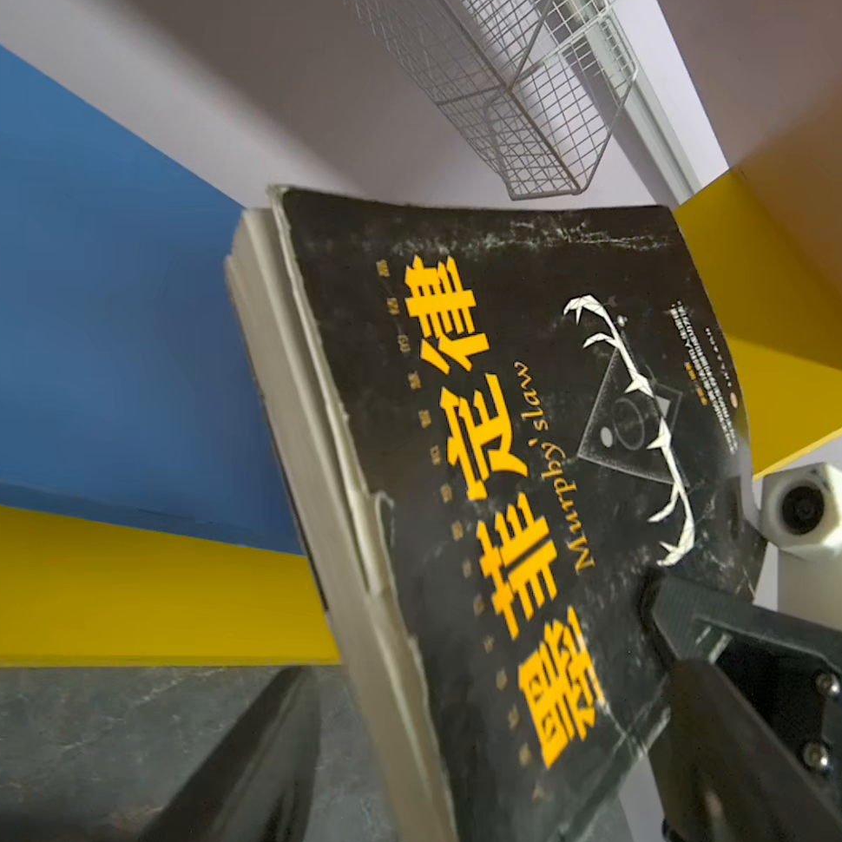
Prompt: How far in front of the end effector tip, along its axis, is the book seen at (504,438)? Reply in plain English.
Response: Roughly 5.7 cm ahead of the tips.

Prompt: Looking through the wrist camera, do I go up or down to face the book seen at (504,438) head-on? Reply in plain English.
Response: Nudge it up.

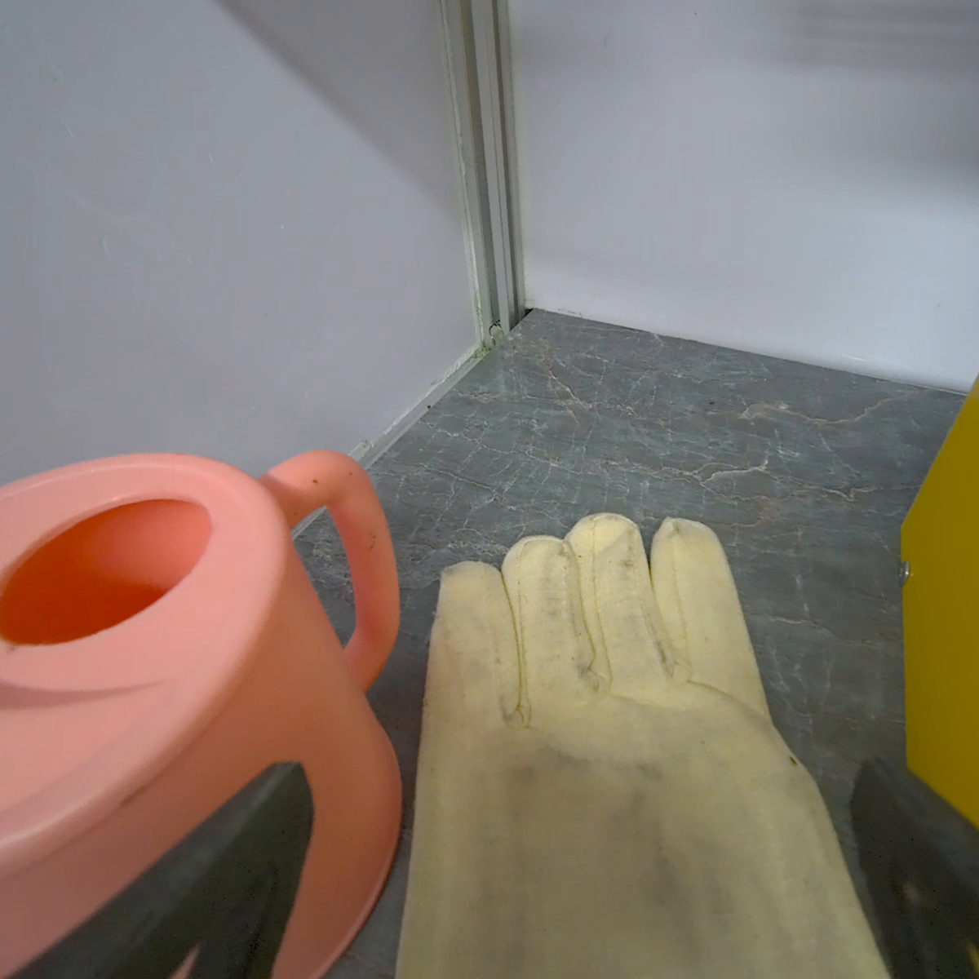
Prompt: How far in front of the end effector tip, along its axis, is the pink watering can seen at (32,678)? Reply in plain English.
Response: Roughly 1.3 cm ahead of the tips.

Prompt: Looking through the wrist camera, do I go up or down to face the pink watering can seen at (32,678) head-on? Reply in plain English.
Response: Nudge it up.

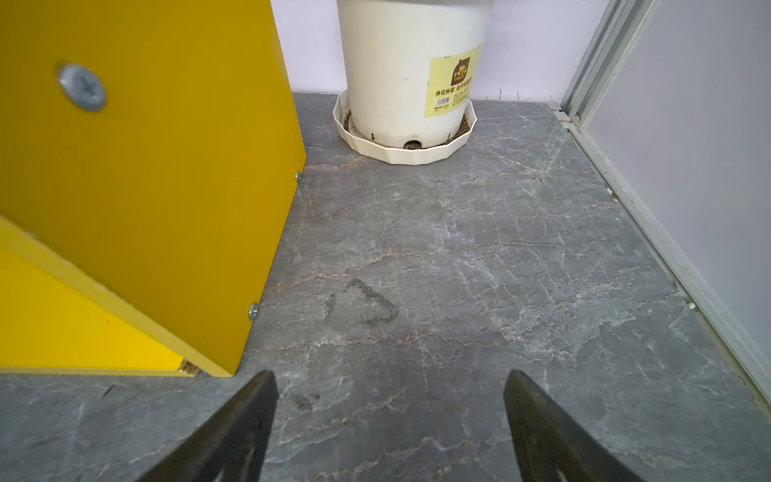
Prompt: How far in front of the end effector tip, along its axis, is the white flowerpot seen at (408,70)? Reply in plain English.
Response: Roughly 20.3 cm ahead of the tips.

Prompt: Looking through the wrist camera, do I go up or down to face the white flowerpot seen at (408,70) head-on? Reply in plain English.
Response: Nudge it up.

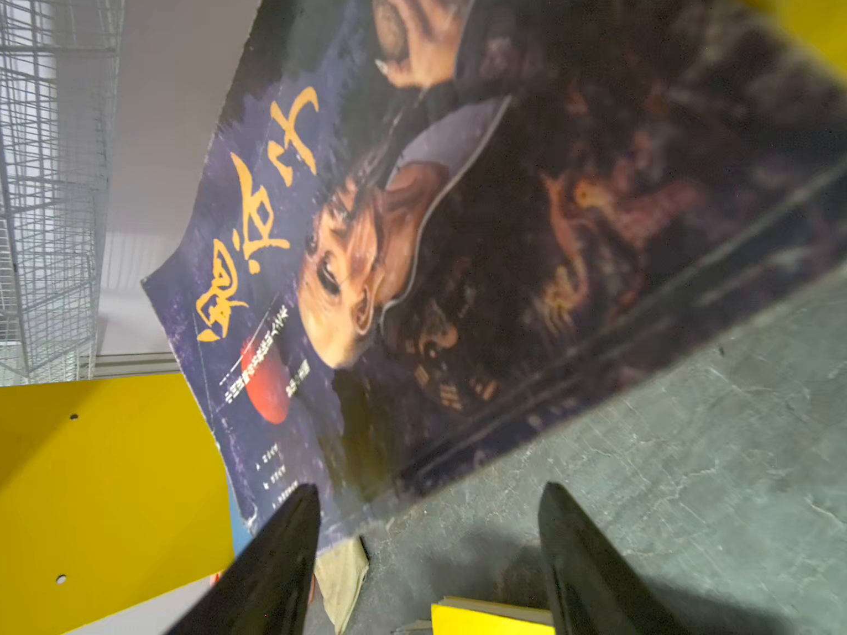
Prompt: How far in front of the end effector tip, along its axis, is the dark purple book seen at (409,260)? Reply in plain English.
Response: Roughly 1.7 cm ahead of the tips.

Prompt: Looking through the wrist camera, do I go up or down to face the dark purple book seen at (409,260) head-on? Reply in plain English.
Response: Nudge it up.

